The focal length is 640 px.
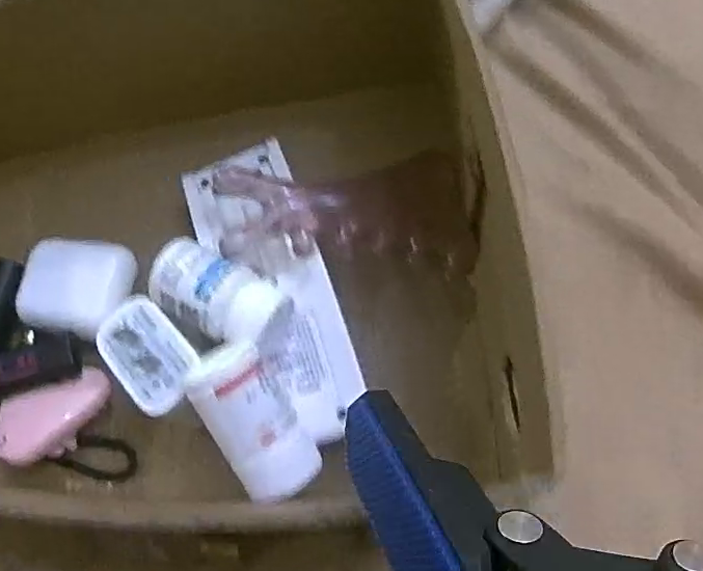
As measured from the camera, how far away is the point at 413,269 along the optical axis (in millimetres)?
252

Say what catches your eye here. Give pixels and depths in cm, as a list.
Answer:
- flat packet (253,182): 23.5 cm
- white case (74,286): 25.0 cm
- open cardboard box (129,26): 22.6 cm

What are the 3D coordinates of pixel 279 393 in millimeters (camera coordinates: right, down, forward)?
(-22, 34, 198)

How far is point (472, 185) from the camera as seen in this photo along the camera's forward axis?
22.6cm

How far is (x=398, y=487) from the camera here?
9.6 centimetres

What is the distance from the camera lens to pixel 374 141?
10.79 inches

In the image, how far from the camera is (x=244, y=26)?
0.24 m

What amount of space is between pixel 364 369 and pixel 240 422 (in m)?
0.07

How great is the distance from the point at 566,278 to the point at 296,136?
0.435 feet

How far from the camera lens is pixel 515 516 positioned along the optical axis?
0.09 m

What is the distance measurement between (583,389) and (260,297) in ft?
0.40

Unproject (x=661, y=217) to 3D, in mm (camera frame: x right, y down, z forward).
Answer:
(128, -24, 237)

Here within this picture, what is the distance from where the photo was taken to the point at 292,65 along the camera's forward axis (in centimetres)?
26.4

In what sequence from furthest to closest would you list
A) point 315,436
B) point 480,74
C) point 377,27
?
point 377,27
point 315,436
point 480,74

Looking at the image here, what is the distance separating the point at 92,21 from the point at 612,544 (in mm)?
276

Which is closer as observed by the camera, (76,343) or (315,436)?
(315,436)

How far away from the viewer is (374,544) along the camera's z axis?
217 millimetres

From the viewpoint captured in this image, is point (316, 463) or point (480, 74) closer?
point (480, 74)
